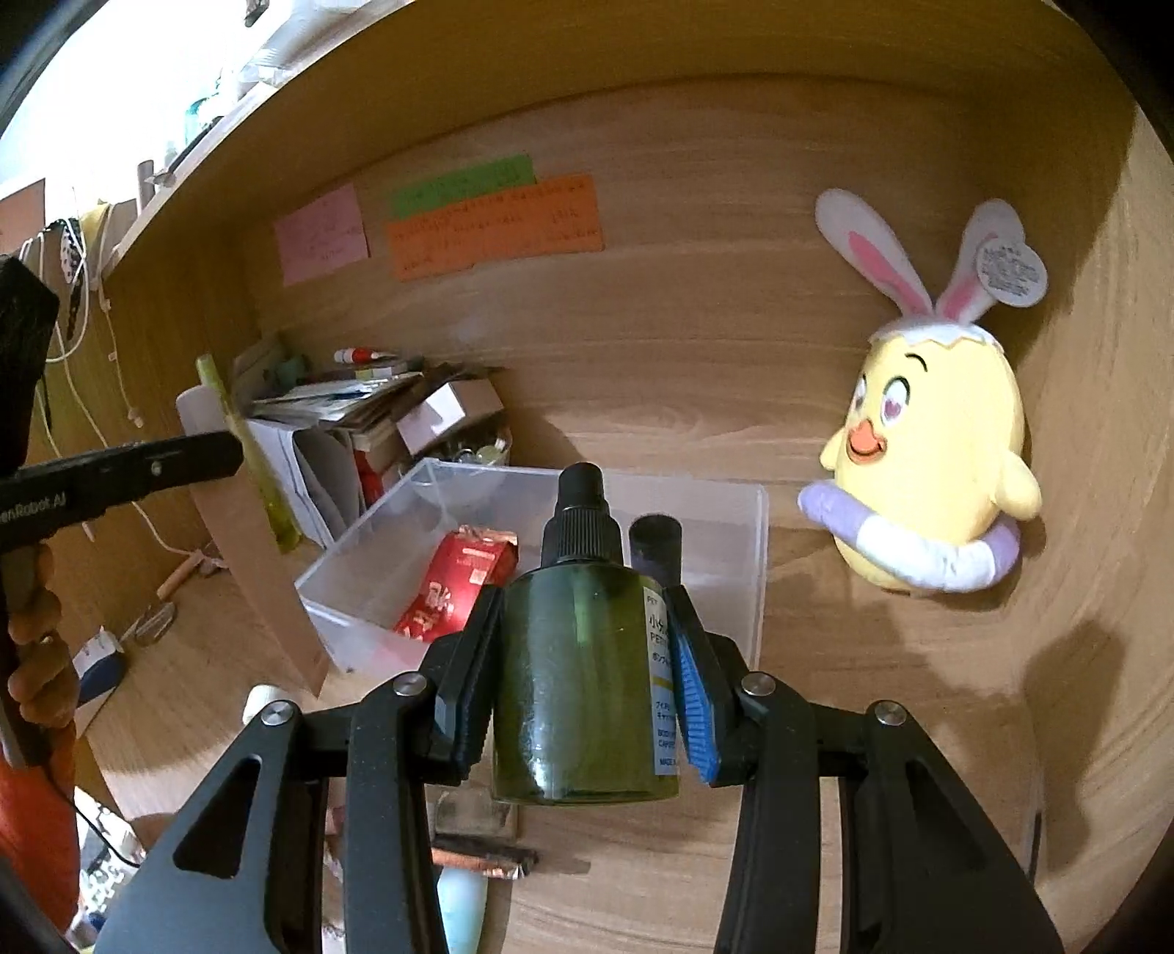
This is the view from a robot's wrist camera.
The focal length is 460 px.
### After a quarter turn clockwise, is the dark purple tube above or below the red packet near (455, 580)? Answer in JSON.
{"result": "below"}

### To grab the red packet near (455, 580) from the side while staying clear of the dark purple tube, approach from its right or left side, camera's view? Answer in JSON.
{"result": "left"}

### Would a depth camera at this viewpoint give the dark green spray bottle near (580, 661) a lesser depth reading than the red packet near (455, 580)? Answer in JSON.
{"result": "yes"}

